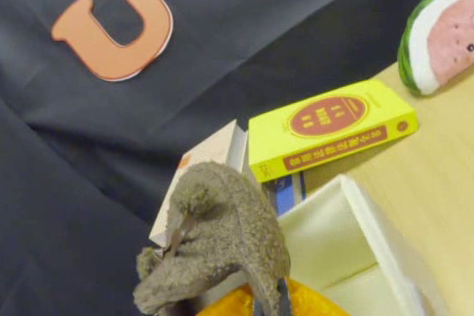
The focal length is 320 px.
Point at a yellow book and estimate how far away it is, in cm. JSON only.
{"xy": [331, 128], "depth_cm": 49.6}
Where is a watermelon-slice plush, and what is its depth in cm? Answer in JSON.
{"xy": [460, 34], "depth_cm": 45.9}
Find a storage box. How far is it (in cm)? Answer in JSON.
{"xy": [379, 251], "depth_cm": 17.7}
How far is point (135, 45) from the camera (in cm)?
75.0
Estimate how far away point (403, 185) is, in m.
0.411
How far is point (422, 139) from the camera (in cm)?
45.8
